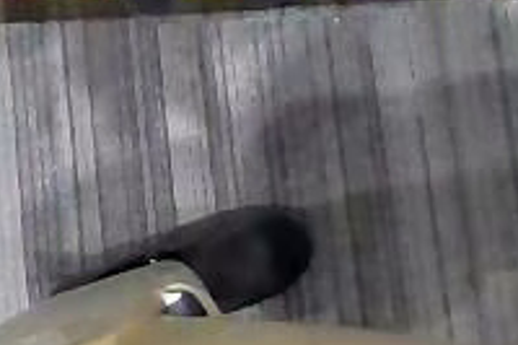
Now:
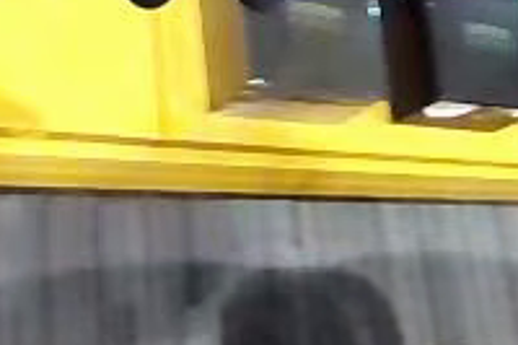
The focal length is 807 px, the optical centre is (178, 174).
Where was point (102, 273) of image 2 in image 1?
[505, 78]
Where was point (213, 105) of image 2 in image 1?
out of view
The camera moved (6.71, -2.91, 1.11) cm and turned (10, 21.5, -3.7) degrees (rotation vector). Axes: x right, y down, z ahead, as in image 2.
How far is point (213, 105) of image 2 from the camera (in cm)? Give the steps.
Same point in image 1: out of view, so can't triangulate
Depth ≈ 47.3 cm
